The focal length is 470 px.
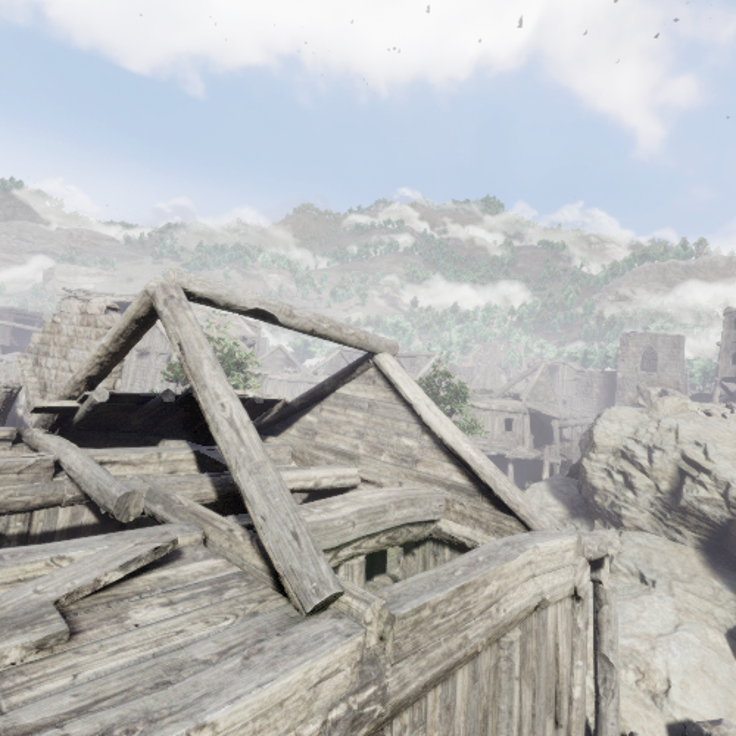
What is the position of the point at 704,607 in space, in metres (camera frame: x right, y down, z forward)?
(8.77, 6.20, 12.35)

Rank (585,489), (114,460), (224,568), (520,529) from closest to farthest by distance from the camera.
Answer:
(224,568) < (520,529) < (114,460) < (585,489)

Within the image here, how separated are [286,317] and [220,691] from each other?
20.6 feet

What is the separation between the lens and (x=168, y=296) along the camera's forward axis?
688 cm

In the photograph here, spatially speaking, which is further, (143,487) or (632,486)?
(632,486)

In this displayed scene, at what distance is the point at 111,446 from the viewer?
10882 mm

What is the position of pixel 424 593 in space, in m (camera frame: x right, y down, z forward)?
(0.55, 2.12, 4.59)

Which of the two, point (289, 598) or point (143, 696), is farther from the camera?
point (289, 598)

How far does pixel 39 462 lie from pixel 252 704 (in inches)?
256

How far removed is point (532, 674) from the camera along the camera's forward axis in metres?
6.28

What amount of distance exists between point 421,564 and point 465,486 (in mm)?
1807

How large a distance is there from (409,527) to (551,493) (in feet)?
42.2

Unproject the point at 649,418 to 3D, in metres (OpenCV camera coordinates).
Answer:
(10.15, 1.81, 16.67)

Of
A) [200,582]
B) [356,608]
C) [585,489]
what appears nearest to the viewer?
[356,608]

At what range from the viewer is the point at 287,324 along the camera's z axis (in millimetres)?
8722

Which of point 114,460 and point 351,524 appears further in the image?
point 114,460

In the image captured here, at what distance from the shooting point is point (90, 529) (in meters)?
10.9

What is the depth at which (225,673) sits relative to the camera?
10.7 ft

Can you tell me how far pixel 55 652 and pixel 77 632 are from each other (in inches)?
9.9

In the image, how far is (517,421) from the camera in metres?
32.3

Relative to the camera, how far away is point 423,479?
9148mm

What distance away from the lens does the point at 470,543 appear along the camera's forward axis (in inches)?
322

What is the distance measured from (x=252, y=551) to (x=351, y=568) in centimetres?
245
